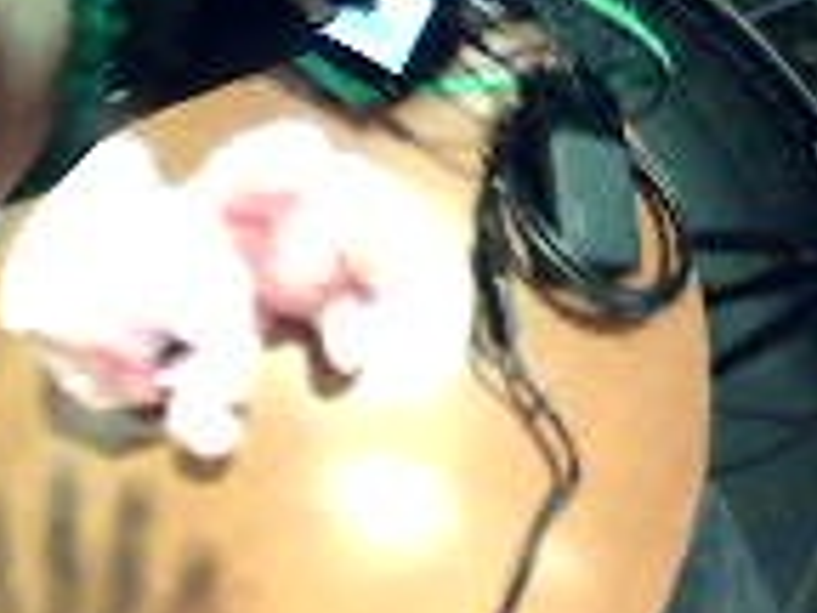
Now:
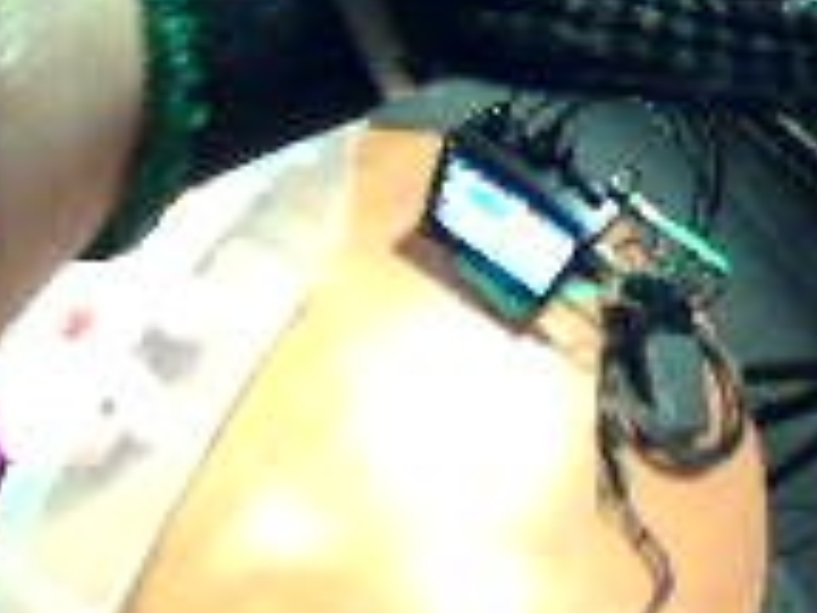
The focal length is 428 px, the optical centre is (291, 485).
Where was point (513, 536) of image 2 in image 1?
[352, 399]
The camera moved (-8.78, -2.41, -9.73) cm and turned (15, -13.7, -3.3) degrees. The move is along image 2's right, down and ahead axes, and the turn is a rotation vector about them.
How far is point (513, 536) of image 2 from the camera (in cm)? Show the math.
In image 1: (352, 399)
Lens distortion: too large to triangulate
Depth ≈ 31.4 cm
